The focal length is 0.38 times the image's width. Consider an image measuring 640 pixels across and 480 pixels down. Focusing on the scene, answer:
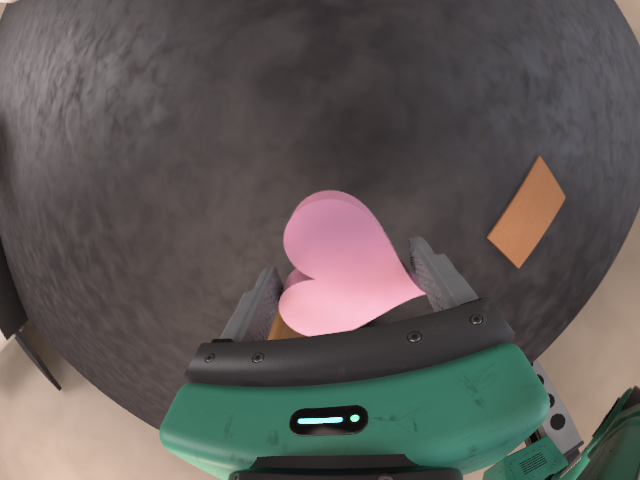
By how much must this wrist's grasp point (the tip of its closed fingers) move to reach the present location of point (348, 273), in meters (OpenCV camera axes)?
(0.001, 0.002, -0.023)

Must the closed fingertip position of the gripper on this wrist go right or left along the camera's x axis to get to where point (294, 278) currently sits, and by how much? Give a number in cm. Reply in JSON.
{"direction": "left", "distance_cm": 3.2}

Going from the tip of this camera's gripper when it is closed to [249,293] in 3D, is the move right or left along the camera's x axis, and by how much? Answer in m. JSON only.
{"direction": "left", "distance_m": 0.058}

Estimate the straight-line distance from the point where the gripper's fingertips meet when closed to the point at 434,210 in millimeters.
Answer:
141

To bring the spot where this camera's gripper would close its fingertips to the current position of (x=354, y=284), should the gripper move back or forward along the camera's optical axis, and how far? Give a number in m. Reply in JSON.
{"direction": "back", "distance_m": 0.020}

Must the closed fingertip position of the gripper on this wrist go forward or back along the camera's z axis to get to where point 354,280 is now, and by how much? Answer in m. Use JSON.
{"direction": "back", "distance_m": 0.021}

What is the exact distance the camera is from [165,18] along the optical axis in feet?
0.519

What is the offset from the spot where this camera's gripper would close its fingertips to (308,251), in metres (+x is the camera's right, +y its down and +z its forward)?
(-0.022, -0.011, -0.027)

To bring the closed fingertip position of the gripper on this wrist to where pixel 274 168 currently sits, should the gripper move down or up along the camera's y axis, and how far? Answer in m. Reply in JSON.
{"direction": "up", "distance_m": 0.090}

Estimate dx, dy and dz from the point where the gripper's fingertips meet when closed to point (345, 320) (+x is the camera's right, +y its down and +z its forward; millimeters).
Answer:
(1, 37, -8)

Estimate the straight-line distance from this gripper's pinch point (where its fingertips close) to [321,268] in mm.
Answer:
28

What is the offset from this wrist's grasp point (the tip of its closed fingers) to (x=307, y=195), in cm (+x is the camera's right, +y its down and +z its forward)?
(-2.9, -6.3, 8.0)

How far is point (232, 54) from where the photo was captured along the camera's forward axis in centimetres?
18.5

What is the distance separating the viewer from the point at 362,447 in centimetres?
3.8

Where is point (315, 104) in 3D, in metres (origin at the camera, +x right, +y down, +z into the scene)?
(-0.004, -0.129, 0.206)

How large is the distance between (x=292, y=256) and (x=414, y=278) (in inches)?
3.26

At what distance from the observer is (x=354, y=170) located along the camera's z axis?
9.05 inches

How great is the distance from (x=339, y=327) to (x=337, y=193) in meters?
0.089

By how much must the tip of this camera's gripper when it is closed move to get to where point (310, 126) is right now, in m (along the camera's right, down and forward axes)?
(-0.025, -0.127, 0.052)

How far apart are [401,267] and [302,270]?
0.192 feet
